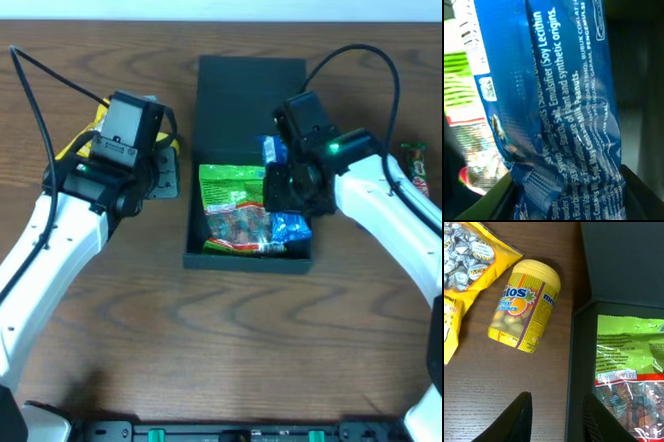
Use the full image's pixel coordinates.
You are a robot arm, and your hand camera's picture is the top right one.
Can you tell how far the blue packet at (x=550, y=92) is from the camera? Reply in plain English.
The blue packet at (x=550, y=92) appears at a camera distance of 6.1 cm.
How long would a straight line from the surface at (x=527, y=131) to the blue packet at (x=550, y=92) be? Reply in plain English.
Between the surface at (x=527, y=131) and the blue packet at (x=550, y=92), the distance is 1.4 cm.
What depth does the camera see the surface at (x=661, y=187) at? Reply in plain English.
In camera coordinates, the surface at (x=661, y=187) has a depth of 17.0 cm.
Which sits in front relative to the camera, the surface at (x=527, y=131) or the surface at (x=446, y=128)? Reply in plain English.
In the depth comparison of the surface at (x=527, y=131) and the surface at (x=446, y=128), the closer one is the surface at (x=527, y=131).
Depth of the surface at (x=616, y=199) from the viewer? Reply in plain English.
The surface at (x=616, y=199) has a depth from the camera of 6.6 cm.
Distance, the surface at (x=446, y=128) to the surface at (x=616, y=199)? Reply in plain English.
The surface at (x=446, y=128) and the surface at (x=616, y=199) sit about 19.1 cm from each other.
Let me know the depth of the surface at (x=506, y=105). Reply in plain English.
The range from the camera to the surface at (x=506, y=105) is 6.5 cm.
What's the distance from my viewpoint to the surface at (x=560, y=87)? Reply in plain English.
The distance between the camera and the surface at (x=560, y=87) comes out to 6.1 cm.
